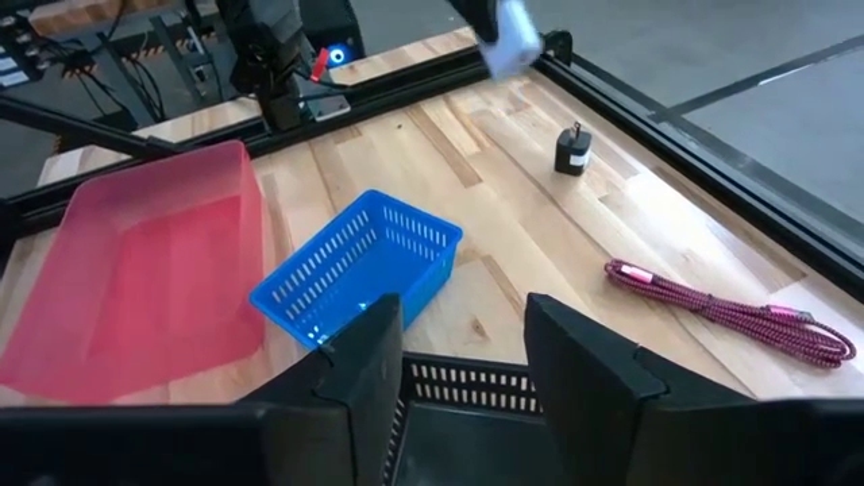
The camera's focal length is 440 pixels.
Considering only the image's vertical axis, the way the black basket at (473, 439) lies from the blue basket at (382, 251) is down.
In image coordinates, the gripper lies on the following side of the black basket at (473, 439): left.
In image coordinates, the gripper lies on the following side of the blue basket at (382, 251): right.
